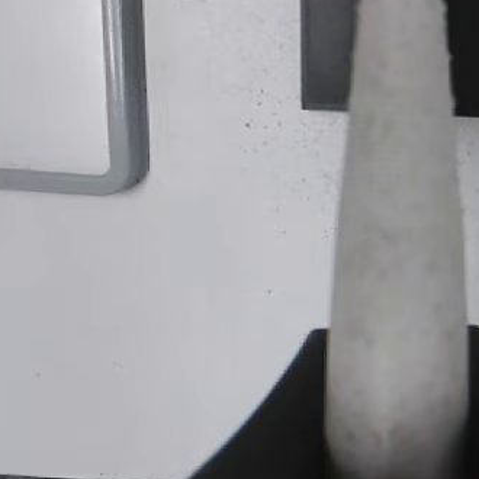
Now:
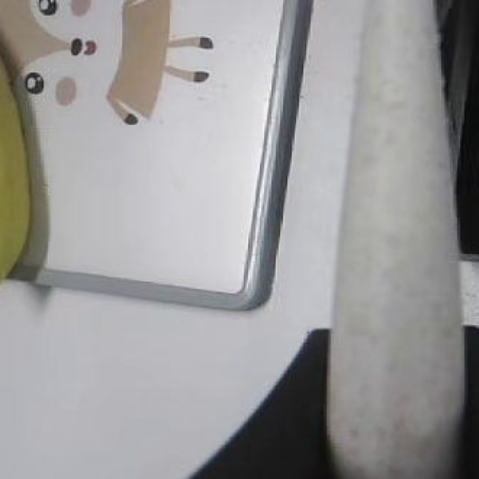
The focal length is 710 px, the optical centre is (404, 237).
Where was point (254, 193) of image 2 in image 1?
[101, 41]
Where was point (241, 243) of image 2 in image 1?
[97, 108]
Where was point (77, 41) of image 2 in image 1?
out of view
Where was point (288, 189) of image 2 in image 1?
[146, 31]
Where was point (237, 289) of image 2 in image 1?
[104, 169]
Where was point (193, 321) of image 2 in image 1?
[56, 207]
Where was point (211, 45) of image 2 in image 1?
out of view
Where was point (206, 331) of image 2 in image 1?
[76, 218]
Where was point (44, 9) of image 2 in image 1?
out of view
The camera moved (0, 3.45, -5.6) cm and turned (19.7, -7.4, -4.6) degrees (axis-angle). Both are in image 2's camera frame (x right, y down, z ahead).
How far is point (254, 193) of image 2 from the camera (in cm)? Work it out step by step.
Same point in image 1: (101, 41)
Lens distortion: small
With the camera's turn undone = (101, 41) rotated by (-19.7, 7.4, 4.6) degrees = (220, 275)
Shift in y = 275 - 193 = 82 px
Pixels from centre = 275 - 237 = 38 px
Depth = (focal length × move down - pixels from centre × move ahead) / shift = (710 × 3.45 - 38 × (-5.6)) / 82 = (2449.5 - (-212.8)) / 82 = 2662.3 / 82 = 32.5 cm
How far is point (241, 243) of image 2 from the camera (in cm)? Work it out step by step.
Same point in image 1: (97, 108)
Lens distortion: small
With the camera's turn undone = (97, 108) rotated by (-19.7, 7.4, 4.6) degrees = (204, 335)
Shift in y = 335 - 243 = 92 px
Pixels from centre = 335 - 237 = 98 px
Depth = (focal length × move down - pixels from centre × move ahead) / shift = (710 × 3.45 - 98 × (-5.6)) / 92 = (2449.5 - (-548.8)) / 92 = 2998.3 / 92 = 32.6 cm
